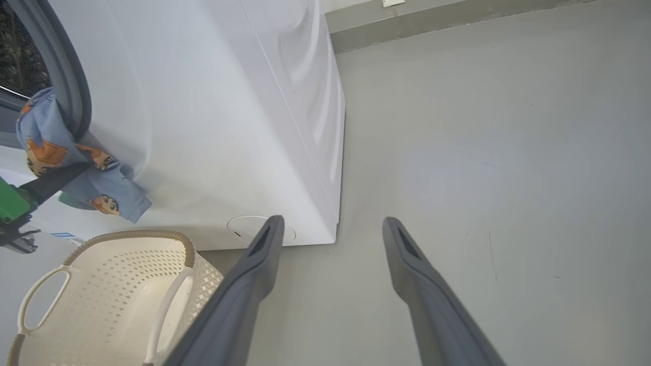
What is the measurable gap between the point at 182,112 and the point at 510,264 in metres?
0.415

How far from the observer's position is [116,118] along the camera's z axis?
0.792 feet

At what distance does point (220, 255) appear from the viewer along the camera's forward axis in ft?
1.547

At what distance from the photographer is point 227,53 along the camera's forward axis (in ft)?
0.550

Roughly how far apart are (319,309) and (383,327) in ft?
0.308

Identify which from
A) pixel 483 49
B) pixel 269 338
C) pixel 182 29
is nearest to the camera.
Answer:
pixel 182 29

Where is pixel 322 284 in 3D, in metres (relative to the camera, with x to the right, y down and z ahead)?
(-0.006, 0.162, 0.381)

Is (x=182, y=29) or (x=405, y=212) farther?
(x=405, y=212)

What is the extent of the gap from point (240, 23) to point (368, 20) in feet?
2.340

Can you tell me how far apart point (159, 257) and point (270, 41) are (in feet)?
1.324

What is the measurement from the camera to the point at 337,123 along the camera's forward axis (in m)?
0.510

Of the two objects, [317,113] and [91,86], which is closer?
[91,86]

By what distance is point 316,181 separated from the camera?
0.322 meters

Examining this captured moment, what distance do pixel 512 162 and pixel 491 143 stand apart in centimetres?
5.3

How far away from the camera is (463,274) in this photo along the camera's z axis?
0.331 metres

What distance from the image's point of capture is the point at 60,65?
202 mm

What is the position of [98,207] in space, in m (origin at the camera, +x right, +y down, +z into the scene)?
(-0.276, 0.034, 0.292)

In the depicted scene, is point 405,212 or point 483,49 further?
point 483,49

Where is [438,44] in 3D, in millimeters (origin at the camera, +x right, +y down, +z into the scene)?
(313, -379, 692)

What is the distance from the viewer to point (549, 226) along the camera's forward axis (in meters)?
0.334

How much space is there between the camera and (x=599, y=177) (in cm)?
35.0

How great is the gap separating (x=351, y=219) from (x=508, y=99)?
0.402 m

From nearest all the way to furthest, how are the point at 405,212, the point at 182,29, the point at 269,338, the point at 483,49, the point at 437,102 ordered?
1. the point at 182,29
2. the point at 269,338
3. the point at 405,212
4. the point at 437,102
5. the point at 483,49
